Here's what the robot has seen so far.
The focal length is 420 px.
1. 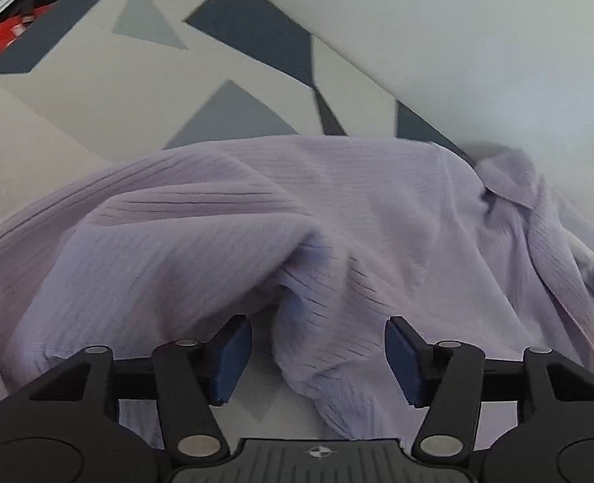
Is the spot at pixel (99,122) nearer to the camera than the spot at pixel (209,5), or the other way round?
spot at pixel (99,122)

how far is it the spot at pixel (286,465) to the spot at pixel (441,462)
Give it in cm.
2.4

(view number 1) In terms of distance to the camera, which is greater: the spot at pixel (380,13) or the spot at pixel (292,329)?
spot at pixel (380,13)

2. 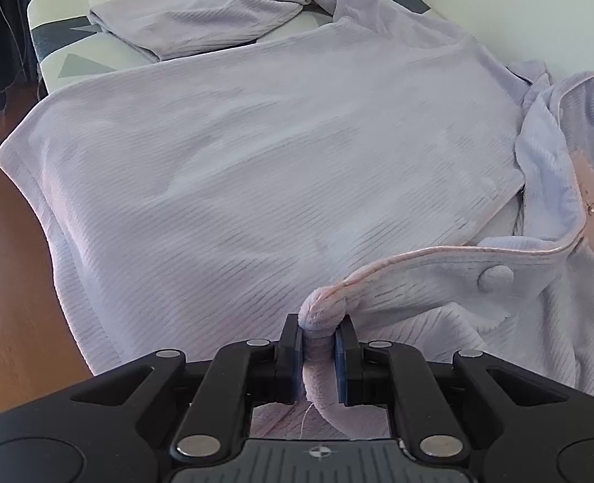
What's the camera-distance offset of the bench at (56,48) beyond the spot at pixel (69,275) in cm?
9.6

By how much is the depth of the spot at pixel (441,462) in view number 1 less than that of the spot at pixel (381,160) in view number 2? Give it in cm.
25.5

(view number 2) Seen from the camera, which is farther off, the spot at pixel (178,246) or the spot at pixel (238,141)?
spot at pixel (238,141)

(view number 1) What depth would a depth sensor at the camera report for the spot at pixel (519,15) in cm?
25.4

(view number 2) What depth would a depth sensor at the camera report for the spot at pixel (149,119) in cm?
27.2

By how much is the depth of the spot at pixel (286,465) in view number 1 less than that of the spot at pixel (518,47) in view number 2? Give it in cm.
45.7

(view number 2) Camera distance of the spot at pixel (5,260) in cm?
86.9

